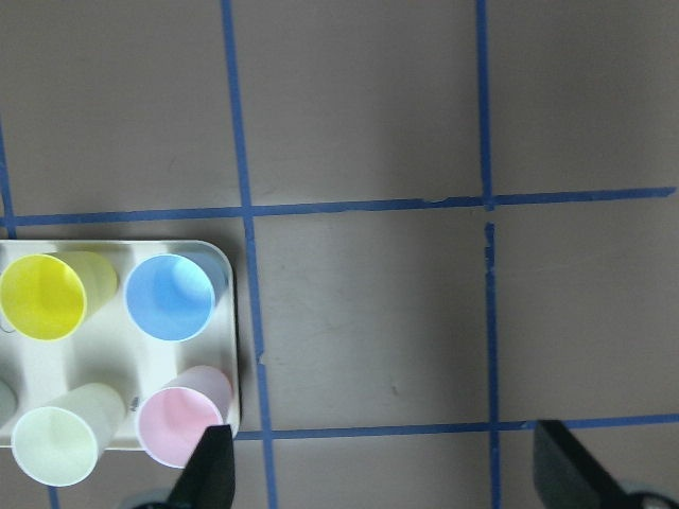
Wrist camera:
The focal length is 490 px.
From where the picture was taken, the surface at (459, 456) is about 52.9 cm away.
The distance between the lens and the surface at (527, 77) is 47.2 cm.
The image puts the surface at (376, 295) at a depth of 50.5 cm.
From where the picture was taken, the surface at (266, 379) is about 51.9 cm away.
